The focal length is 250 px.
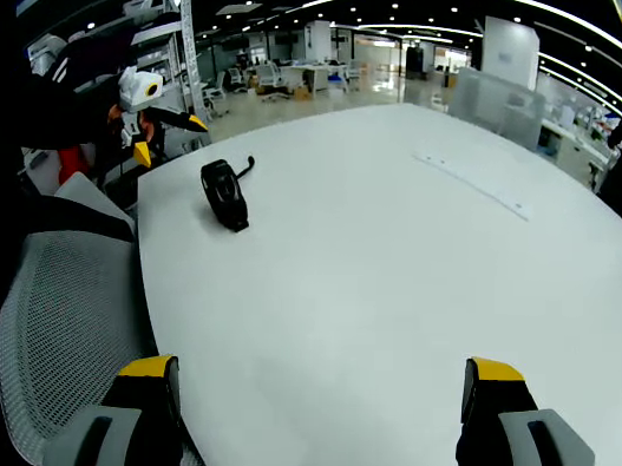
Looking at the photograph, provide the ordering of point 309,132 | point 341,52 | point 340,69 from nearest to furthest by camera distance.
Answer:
1. point 309,132
2. point 340,69
3. point 341,52

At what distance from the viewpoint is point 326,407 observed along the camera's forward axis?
16.8 centimetres

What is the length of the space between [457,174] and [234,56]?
592.0 centimetres

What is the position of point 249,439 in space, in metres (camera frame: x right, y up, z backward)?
(-0.052, -0.166, -0.147)

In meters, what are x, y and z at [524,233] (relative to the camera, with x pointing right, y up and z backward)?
(0.336, 0.001, -0.289)

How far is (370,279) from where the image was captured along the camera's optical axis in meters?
0.26

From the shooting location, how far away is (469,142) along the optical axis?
545mm

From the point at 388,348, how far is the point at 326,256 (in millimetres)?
128

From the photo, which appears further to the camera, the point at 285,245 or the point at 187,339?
the point at 285,245

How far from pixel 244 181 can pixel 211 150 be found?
0.28 meters

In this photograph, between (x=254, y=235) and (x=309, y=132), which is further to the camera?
(x=309, y=132)

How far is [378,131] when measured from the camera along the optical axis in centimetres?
58.3

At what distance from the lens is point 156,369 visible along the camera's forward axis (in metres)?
0.08

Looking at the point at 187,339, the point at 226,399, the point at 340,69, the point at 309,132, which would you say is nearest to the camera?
the point at 226,399

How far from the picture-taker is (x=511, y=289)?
22.5 cm

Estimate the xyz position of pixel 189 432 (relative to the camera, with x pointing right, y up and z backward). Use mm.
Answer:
(-109, -172, -146)

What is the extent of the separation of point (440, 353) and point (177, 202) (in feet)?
1.50

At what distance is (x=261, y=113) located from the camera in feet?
10.58

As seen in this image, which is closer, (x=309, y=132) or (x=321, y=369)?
(x=321, y=369)

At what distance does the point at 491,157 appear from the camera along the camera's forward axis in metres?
0.48

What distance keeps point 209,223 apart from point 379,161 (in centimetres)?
32.9

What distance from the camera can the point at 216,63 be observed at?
14.028ft

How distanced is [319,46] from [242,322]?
6.17m
